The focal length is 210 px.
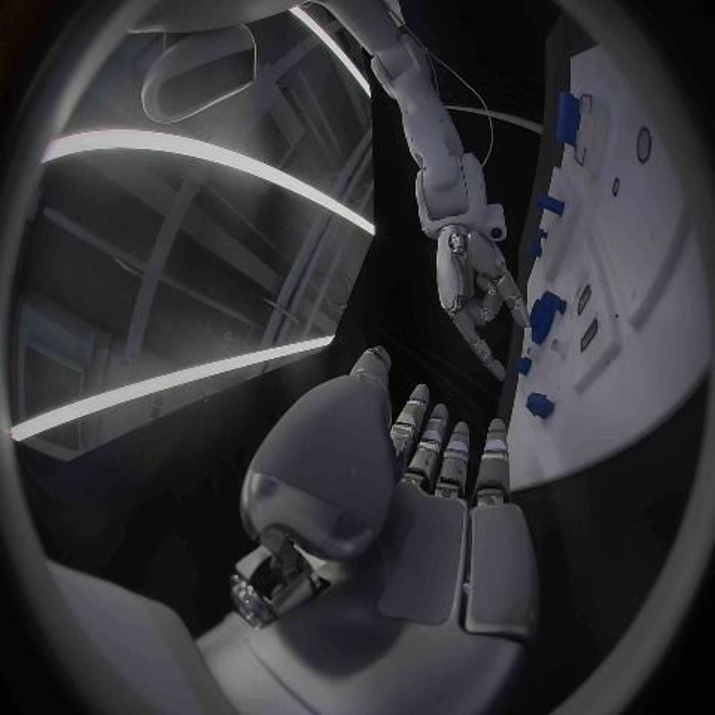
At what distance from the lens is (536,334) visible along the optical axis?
16.4 centimetres

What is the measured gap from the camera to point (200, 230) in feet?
4.716
